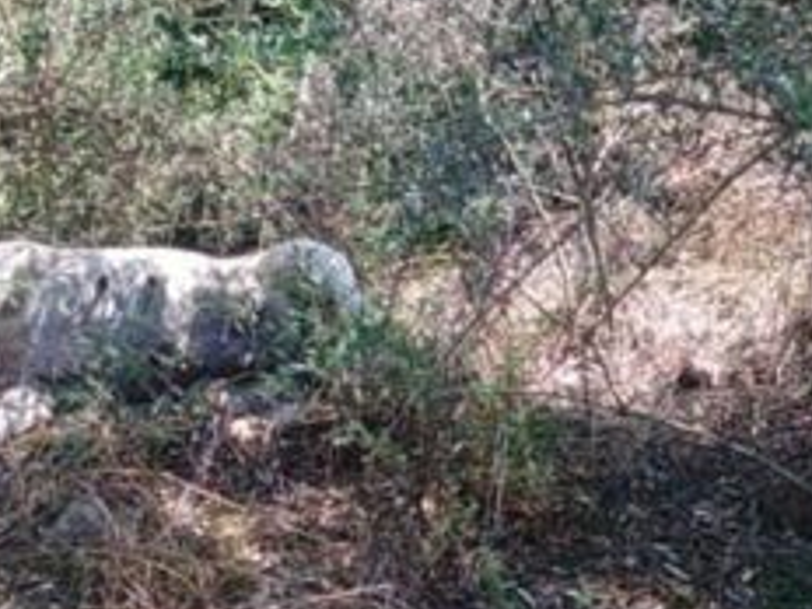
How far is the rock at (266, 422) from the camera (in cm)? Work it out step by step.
Endpoints: (220, 405), (306, 405)
Physical size ≈ 17.3 cm
Size in pixels = 306 - 220 = 86 px
Focal length ≈ 2150 px
Distance = focal length * physical size / size in pixels = 2150 * 17.3 / 86 = 432.5 cm
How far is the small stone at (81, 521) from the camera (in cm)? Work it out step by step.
Endpoints: (45, 533), (117, 532)
Physical size ≈ 13.7 cm
Size in pixels = sqrt((117 - 45)^2 + (533 - 532)^2) = 72 px
Distance = focal length * physical size / size in pixels = 2150 * 13.7 / 72 = 409.1 cm
